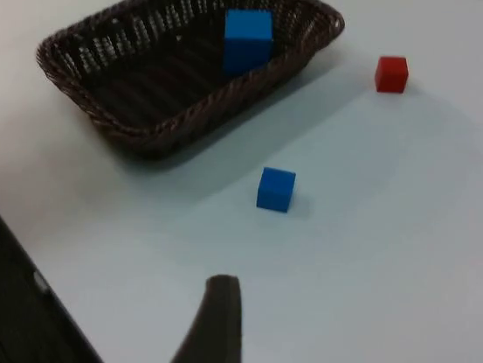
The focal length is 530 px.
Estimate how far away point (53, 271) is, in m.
0.44
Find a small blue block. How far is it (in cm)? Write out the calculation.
Position in the image: (276, 188)
Endpoints: (271, 210), (279, 170)
Size in pixels = sqrt((279 - 271)**2 + (210 - 170)**2) = 41 px
Actual size ~ 3.7 cm
Depth = focal length * actual size / size in pixels = 530 * 3.7 / 41 = 47.8 cm
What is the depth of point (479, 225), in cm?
47.1
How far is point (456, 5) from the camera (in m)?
0.71
